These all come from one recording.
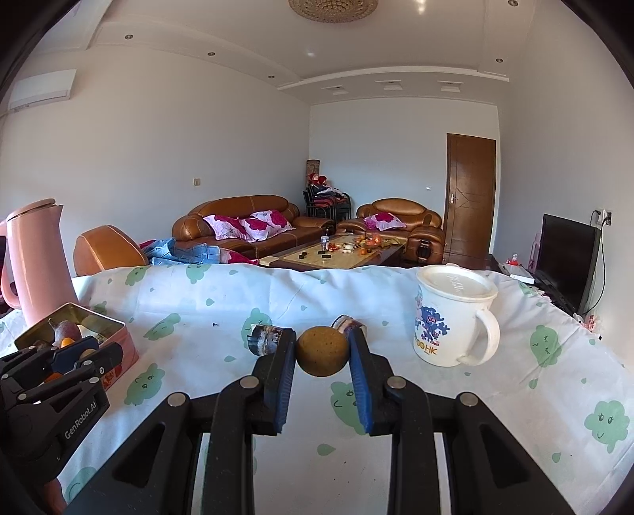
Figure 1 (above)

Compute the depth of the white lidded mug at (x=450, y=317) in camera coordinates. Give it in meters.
0.22 m
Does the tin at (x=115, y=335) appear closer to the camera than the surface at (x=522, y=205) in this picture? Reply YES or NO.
YES
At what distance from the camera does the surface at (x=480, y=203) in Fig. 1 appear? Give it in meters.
3.34 m
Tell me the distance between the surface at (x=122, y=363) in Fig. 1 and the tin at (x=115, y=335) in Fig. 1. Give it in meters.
0.04 m
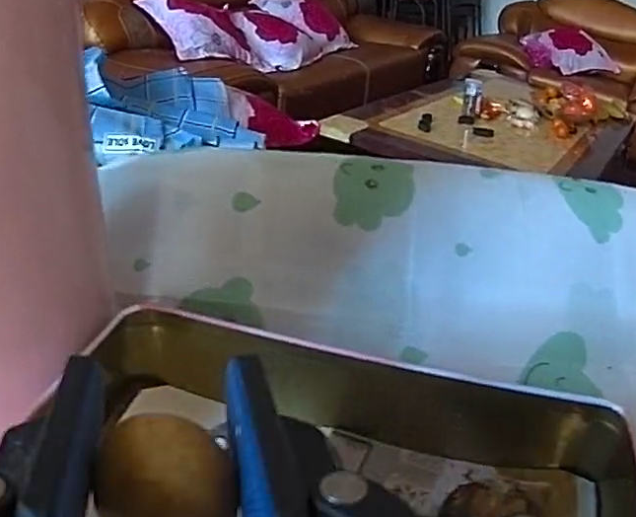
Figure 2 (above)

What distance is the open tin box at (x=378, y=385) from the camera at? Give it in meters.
0.22 m
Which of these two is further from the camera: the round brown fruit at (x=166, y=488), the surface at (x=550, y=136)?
the surface at (x=550, y=136)
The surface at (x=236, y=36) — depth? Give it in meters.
2.30 m
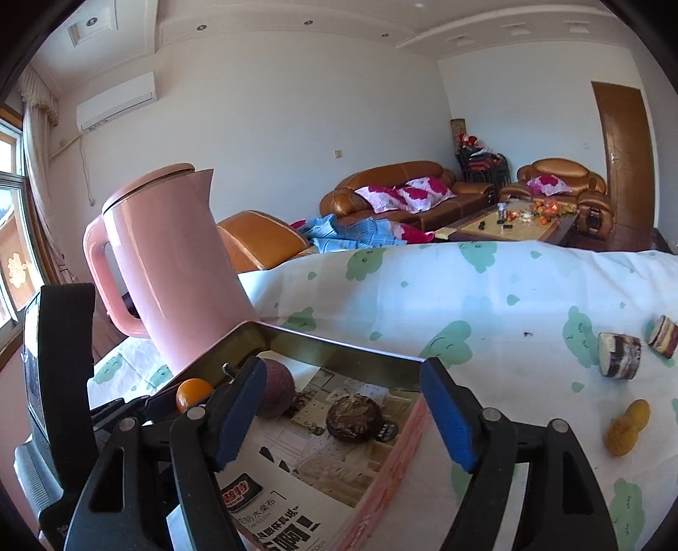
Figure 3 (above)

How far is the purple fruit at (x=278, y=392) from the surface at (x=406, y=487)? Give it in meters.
0.11 m
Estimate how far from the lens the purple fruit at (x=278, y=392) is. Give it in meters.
0.18 m
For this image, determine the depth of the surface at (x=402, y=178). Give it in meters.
2.72 m
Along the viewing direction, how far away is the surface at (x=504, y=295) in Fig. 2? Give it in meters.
0.31 m
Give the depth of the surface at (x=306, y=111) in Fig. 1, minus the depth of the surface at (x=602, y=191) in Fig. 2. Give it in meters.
3.72 m
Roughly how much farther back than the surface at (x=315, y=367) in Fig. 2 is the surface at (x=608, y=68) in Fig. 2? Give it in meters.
2.87 m
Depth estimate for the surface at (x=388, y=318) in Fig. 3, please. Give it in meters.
0.28 m
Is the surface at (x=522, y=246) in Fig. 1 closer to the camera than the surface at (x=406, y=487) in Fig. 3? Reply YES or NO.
NO
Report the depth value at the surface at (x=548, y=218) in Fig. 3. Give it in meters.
1.34 m
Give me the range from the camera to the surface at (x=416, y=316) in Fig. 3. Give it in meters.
0.26 m
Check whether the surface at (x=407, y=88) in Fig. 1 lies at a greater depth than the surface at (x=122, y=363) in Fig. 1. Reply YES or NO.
YES
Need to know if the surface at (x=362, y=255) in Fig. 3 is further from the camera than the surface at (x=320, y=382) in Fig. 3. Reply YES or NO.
YES
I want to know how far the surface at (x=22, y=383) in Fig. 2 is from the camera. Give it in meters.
0.19 m
